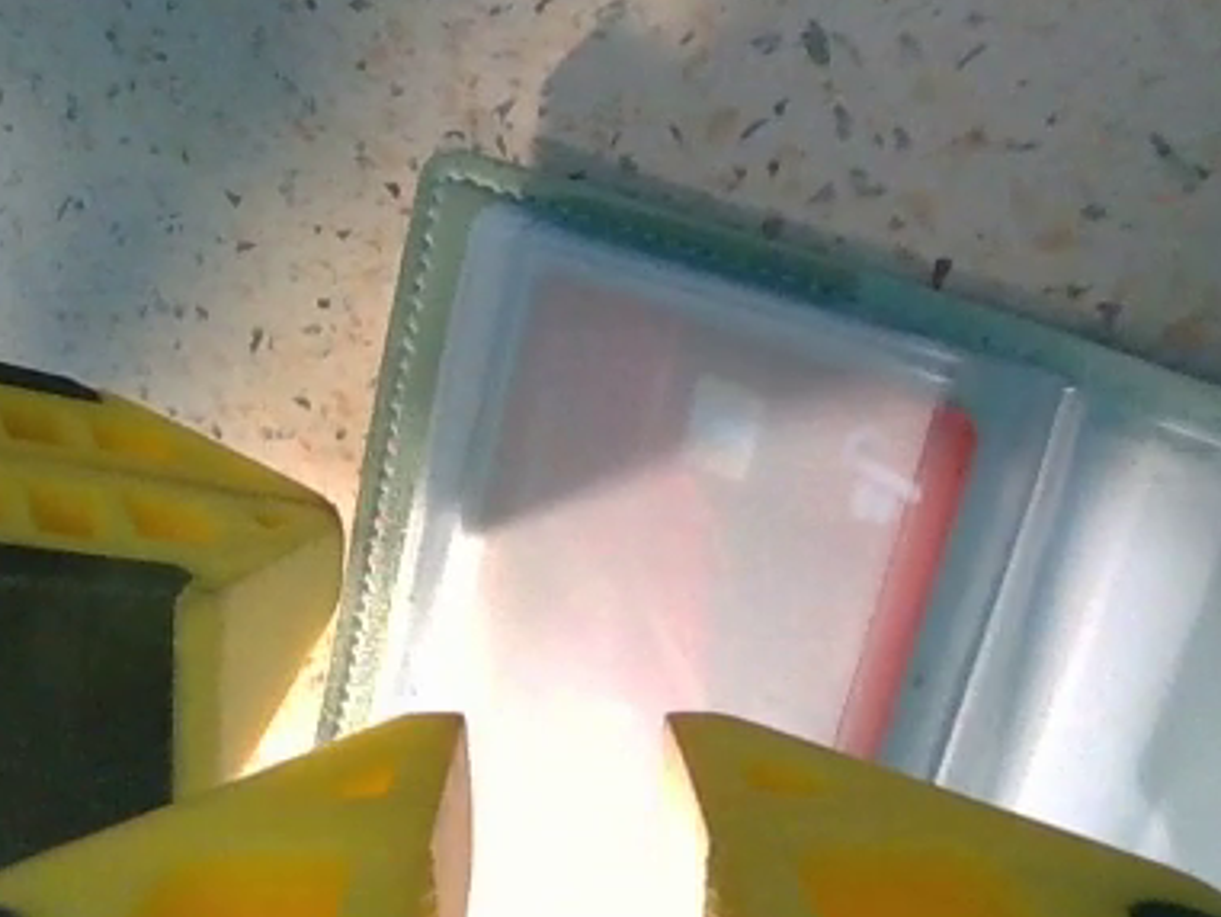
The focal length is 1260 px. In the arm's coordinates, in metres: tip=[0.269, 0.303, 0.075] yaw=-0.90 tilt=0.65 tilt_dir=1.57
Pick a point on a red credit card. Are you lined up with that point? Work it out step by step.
Red credit card: at (927, 549)
Going straight down, the gripper lands at: (806, 596)
Gap right in the picture ~ 0.012 m
Gap up in the picture ~ 0.007 m
Picture right, in the arm's axes = (cos(yaw), sin(yaw)) = (cos(-0.90), sin(-0.90)) = (0.622, -0.783)
Picture up, in the arm's axes = (-sin(yaw), cos(yaw)) = (0.783, 0.622)
Move = gap right * picture right + gap up * picture up = 0.012 * (0.622, -0.783) + 0.007 * (0.783, 0.622) = (0.013, -0.005) m
Goal = tip + move = (0.269, 0.303) + (0.013, -0.005) = (0.282, 0.298) m
Distance to move = sqrt(0.013**2 + (-0.005)**2) = 0.014 m
Lined up (within 0.02 m)? 0.014 < 0.02, so yes
